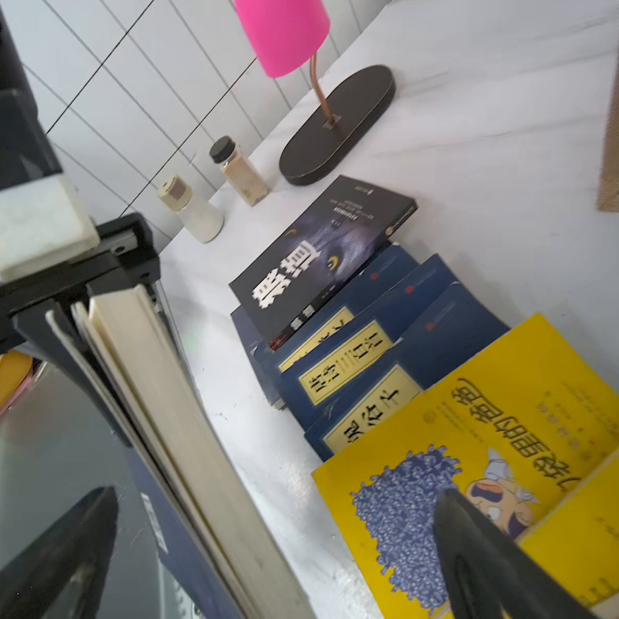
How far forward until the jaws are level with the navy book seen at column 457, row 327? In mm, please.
186

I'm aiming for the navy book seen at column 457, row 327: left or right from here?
right

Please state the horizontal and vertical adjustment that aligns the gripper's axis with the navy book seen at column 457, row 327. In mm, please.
right: 149, down: 51

